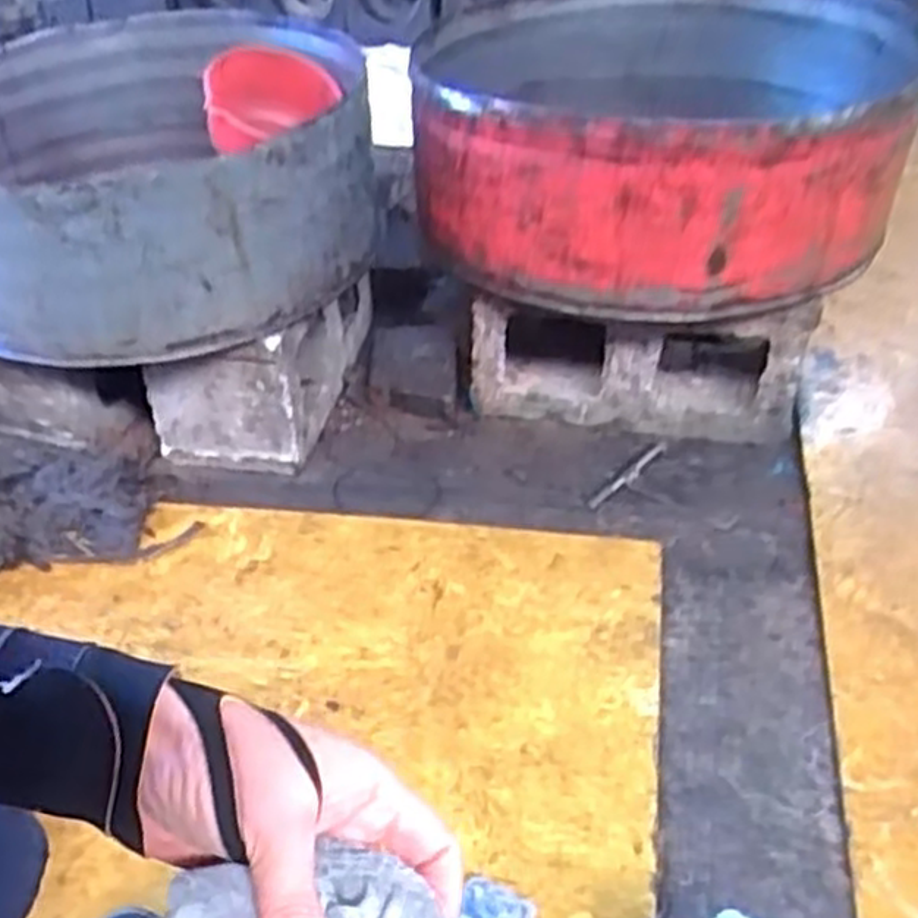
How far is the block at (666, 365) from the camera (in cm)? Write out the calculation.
Endpoints: (466, 367), (800, 370)
Physical span: about 39.1 cm
Apparent span = sqrt((800 - 466)^2 + (370 - 367)^2) = 334 px
Focal length: about 1000 px
Depth = focal length * physical span / apparent span = 1000 * 39.1 / 334 = 117.1 cm
